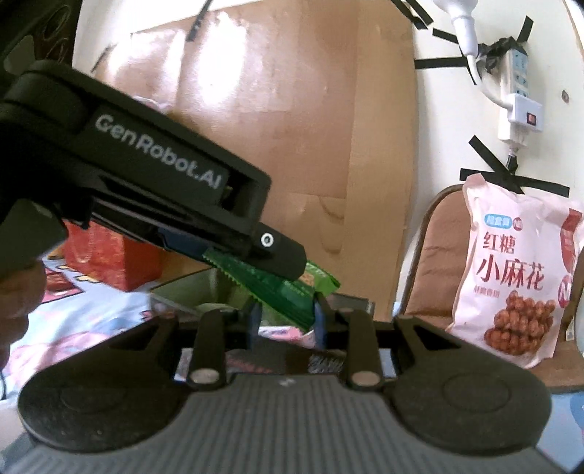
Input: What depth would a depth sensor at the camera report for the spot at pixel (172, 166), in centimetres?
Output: 6
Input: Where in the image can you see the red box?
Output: (109, 255)
